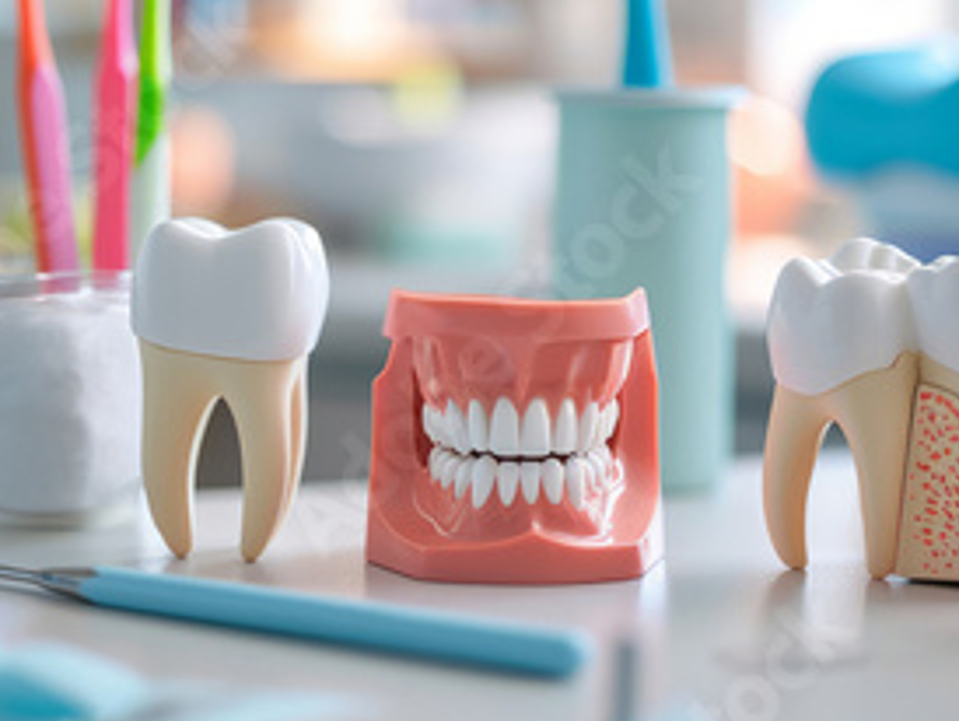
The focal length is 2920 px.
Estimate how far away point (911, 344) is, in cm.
65.4
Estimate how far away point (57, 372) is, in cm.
68.6
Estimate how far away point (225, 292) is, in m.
0.652
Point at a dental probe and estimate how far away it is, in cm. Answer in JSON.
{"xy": [299, 614], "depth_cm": 59.9}
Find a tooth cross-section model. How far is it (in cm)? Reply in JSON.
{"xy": [929, 404], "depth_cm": 65.3}
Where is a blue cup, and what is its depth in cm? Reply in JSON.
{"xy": [656, 250], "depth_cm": 77.6}
